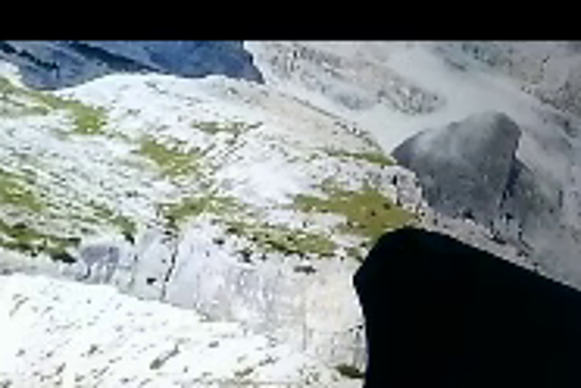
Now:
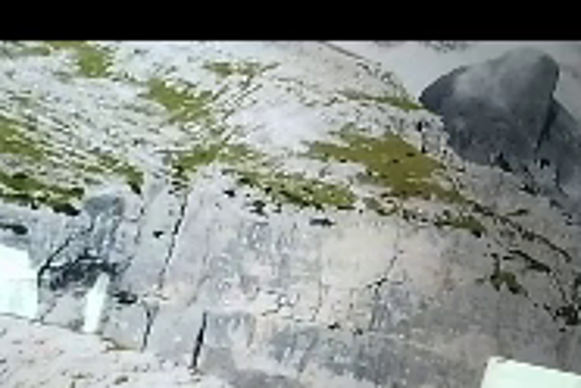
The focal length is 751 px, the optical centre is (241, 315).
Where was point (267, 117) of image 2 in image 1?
[252, 172]
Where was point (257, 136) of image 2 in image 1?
[244, 189]
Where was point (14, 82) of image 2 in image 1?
[14, 139]
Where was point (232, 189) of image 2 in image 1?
[221, 238]
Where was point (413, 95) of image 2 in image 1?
[388, 152]
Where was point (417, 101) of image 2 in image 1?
[391, 158]
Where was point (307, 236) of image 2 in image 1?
[291, 282]
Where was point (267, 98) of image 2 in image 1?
[251, 154]
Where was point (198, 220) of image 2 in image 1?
[188, 268]
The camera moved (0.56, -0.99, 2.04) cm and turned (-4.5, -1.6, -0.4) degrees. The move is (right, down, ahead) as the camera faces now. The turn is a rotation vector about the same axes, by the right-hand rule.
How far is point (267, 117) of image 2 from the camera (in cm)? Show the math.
Match in image 1: (252, 172)
Lens distortion: small
With the camera's turn undone = (252, 172) rotated by (4.5, 1.6, 0.4) degrees = (275, 110)
Disparity in x = 275 - 267 = 8 px, too small to triangulate
Depth by eye ≈ 41.5 cm
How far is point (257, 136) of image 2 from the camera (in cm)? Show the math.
Match in image 1: (244, 189)
Lens distortion: small
With the camera's turn undone = (244, 189) rotated by (4.5, 1.6, 0.4) degrees = (266, 127)
Disparity in x = 266 - 257 = 9 px, too small to triangulate
Depth by eye ≈ 41.5 cm
